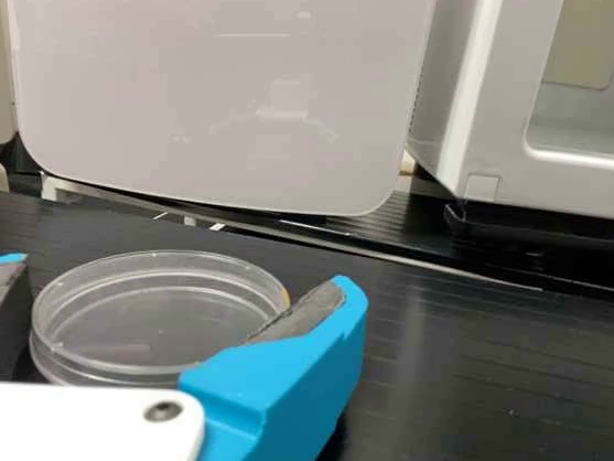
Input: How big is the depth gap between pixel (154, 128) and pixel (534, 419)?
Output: 0.168 meters
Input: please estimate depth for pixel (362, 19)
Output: 0.311 meters
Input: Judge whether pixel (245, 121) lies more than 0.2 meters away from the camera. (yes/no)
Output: yes
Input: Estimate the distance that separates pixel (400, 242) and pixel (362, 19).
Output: 0.146 meters
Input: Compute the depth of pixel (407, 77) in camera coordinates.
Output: 0.323 meters
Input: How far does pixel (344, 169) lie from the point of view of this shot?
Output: 0.348 meters
